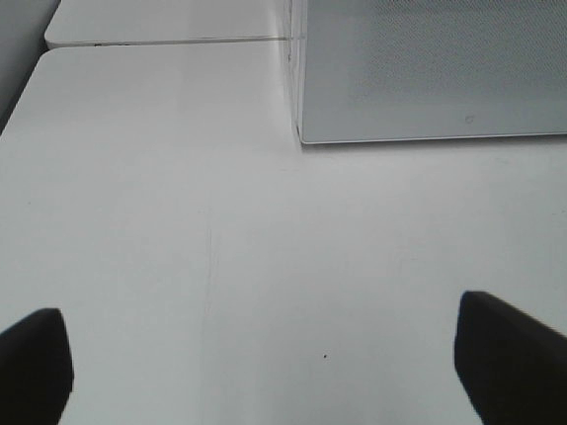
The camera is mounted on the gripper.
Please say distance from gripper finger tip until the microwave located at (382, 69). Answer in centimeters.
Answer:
About 40.4 centimeters
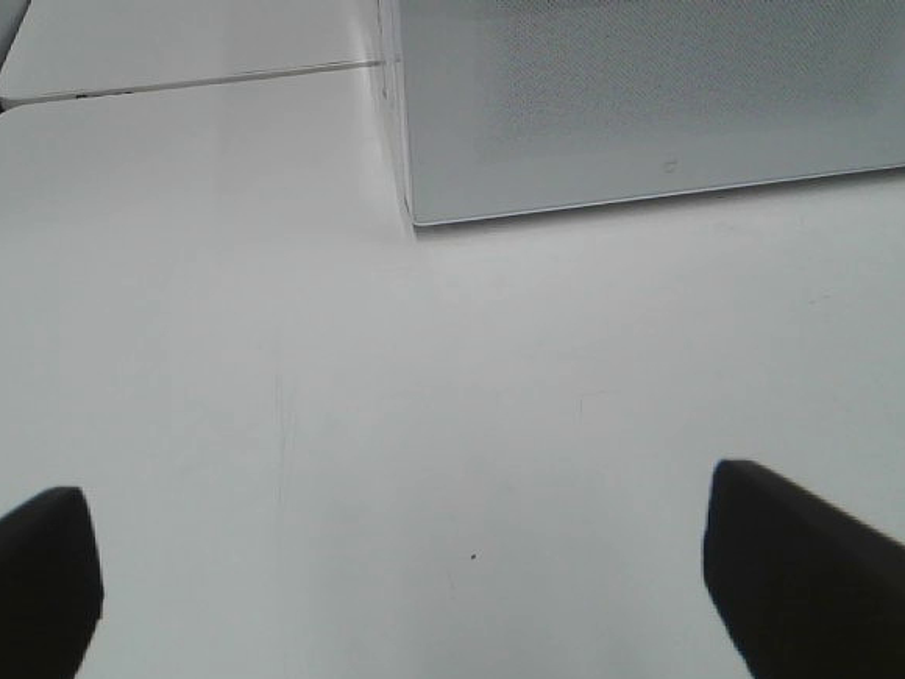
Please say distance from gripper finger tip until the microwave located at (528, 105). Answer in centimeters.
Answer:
About 39.5 centimeters
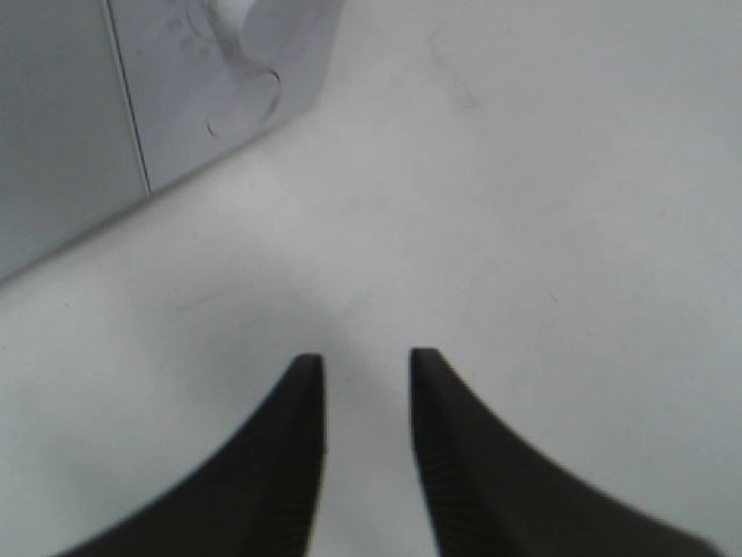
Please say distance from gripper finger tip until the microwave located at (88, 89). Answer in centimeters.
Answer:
About 13.4 centimeters
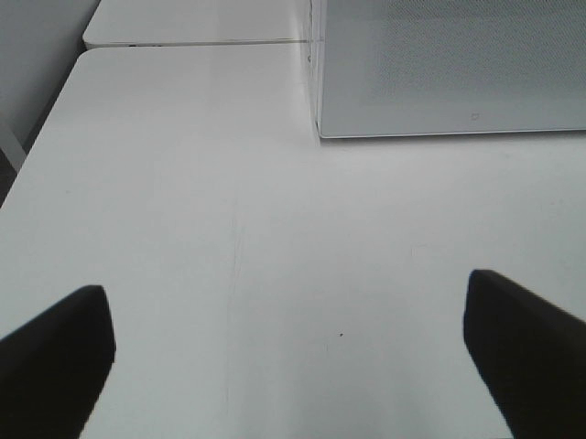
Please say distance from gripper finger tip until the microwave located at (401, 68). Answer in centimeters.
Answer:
About 39.8 centimeters
